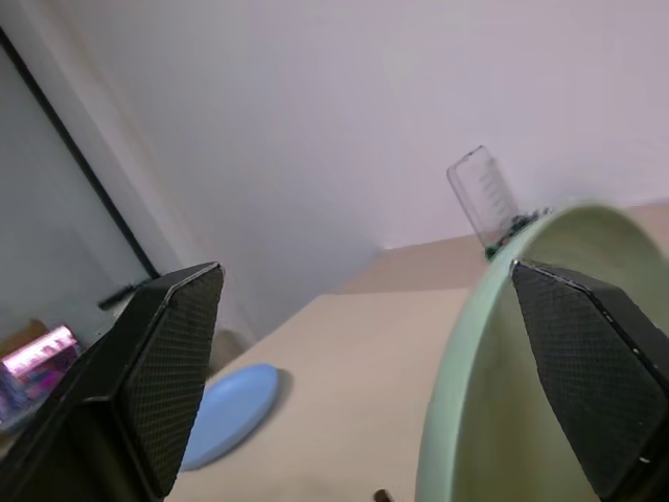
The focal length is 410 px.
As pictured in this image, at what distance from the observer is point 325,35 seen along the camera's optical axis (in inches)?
30.91

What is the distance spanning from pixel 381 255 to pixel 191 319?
86.2 cm

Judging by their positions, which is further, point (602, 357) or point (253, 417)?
point (253, 417)

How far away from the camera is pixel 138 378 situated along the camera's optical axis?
6.0 centimetres

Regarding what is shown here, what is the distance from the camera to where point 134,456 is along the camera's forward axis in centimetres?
6.0

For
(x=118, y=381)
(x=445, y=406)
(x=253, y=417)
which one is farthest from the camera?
(x=253, y=417)

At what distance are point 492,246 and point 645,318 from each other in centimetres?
61.9

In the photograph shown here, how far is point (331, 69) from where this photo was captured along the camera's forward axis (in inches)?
31.83

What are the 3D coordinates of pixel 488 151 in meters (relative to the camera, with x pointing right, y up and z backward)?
(0.261, 0.162, -0.676)

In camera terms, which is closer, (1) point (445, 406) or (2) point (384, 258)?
(1) point (445, 406)

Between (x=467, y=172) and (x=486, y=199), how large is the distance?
56 millimetres

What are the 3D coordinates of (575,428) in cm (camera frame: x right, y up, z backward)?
(4.7, -3.4, -7.7)

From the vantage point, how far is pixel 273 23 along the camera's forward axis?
0.843 meters

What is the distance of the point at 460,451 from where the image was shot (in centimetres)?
8.7

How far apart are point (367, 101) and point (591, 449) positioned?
2.584 feet

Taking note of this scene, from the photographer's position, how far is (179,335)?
0.241 ft

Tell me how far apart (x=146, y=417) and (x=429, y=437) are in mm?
59

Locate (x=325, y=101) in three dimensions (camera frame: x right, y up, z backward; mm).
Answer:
(-9, 305, -852)

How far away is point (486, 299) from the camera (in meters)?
0.102

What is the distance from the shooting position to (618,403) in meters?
0.066

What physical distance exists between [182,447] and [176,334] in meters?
0.021

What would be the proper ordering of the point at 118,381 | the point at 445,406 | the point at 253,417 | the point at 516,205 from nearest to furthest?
1. the point at 118,381
2. the point at 445,406
3. the point at 253,417
4. the point at 516,205

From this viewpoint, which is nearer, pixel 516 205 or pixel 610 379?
pixel 610 379
